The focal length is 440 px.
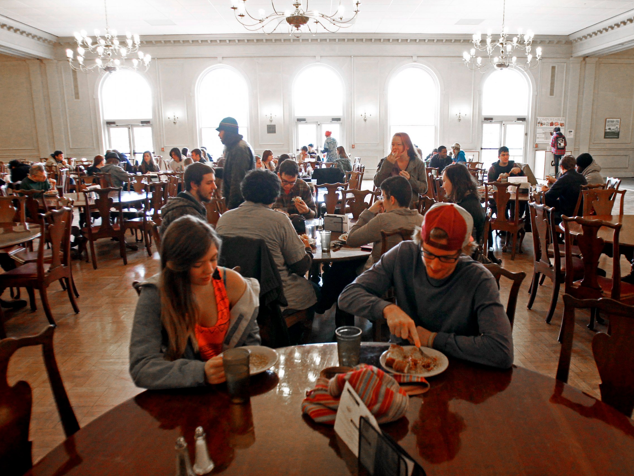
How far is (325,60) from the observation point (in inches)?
532

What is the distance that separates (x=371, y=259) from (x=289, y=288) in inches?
21.9

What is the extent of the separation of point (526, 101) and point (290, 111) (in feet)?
24.9

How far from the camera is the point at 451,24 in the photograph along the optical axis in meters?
12.2

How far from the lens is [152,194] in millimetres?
7105

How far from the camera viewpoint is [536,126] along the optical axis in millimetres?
14098

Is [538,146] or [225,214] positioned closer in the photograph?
[225,214]

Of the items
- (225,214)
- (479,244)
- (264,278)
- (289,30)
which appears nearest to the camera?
(264,278)

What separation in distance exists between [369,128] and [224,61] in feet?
16.2

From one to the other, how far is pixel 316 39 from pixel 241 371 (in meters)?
13.6

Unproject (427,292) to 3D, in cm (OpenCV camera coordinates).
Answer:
(38, 19, 153)

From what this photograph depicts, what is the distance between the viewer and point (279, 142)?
46.1ft

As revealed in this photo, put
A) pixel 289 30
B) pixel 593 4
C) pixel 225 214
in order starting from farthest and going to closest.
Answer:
pixel 289 30 > pixel 593 4 > pixel 225 214

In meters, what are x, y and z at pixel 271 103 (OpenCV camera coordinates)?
(-1.43, -4.20, 13.74)

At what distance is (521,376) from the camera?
127 centimetres

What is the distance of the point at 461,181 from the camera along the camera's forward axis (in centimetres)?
380

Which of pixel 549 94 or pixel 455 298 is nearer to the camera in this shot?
pixel 455 298

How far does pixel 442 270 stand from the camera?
58.1 inches

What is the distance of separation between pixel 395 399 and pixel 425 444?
0.37ft

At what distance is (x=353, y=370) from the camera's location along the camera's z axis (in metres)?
1.08

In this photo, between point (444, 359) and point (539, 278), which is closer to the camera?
point (444, 359)

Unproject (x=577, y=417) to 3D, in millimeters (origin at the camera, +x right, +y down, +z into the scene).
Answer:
(632, 435, 1071)

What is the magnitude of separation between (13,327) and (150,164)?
7296mm
